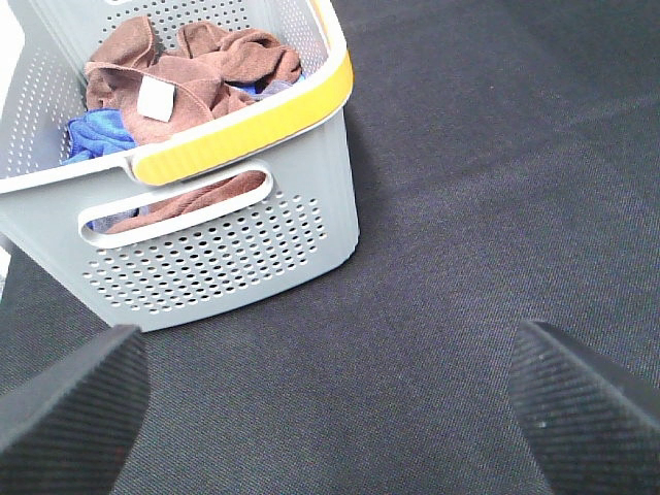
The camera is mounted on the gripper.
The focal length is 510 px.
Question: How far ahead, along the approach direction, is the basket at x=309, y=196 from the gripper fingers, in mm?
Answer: 240 mm

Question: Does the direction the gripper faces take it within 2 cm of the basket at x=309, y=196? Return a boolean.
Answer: False

